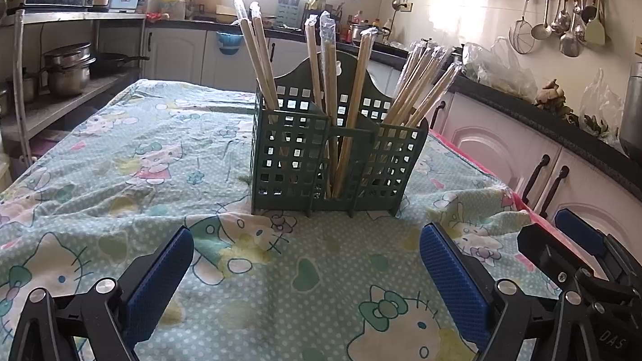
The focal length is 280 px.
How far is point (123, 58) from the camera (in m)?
1.282
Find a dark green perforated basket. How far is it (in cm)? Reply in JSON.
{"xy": [289, 164], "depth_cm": 26.1}
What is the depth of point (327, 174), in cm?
27.7
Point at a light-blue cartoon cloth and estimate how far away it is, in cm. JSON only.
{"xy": [296, 325], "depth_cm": 16.4}
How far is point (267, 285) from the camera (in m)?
0.191
